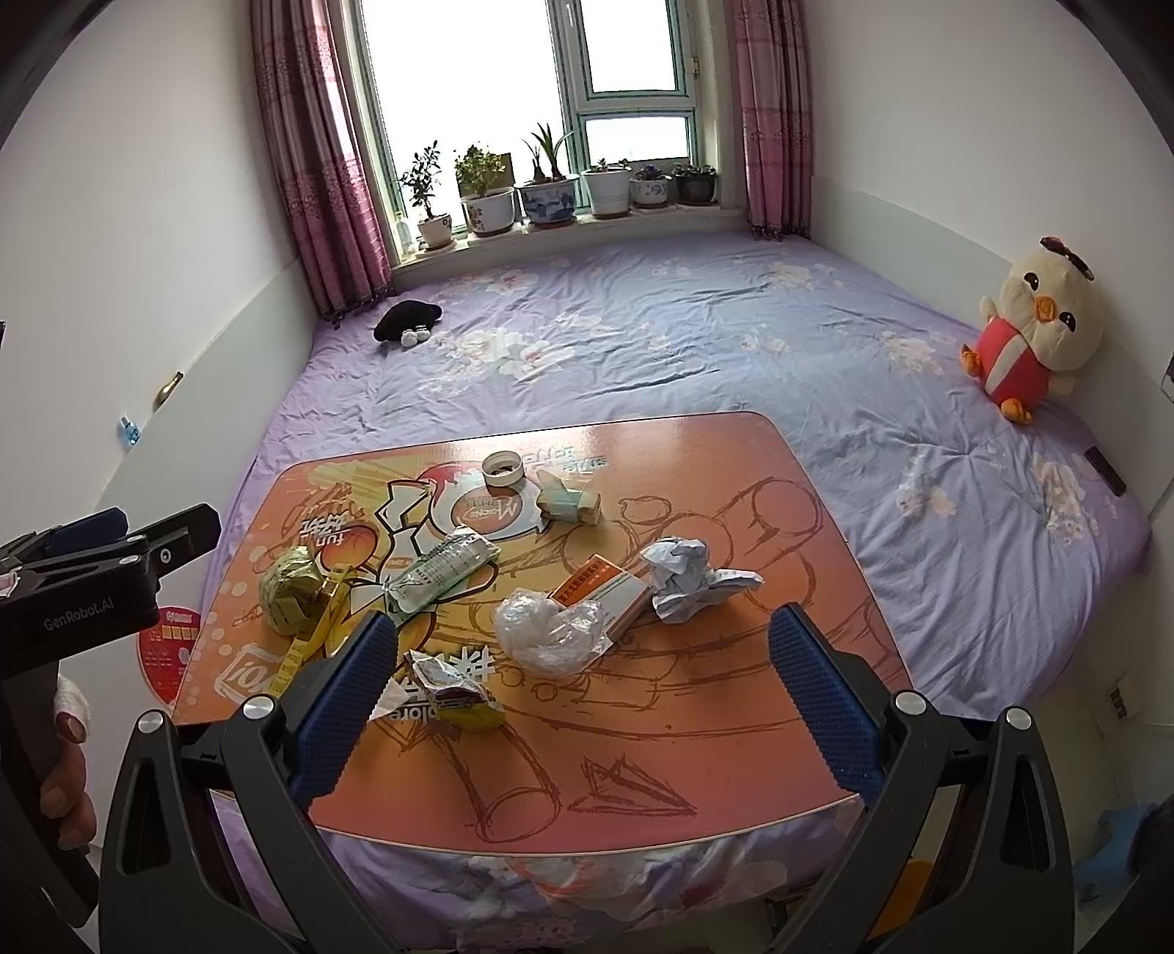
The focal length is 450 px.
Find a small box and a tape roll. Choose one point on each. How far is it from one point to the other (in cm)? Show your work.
Small box: pixel (601, 581), depth ~ 29.6 cm
Tape roll: pixel (503, 468), depth ~ 41.9 cm
Difference across the image ~ 11.8 cm
Depth difference = 41.9 - 29.6 = 12.3 cm
Distance = sqrt(difference across the image**2 + depth difference**2) = sqrt(11.8**2 + 12.3**2) = 17.0 cm
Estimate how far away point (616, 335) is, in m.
1.164
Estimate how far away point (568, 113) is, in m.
1.380
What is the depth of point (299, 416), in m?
1.026
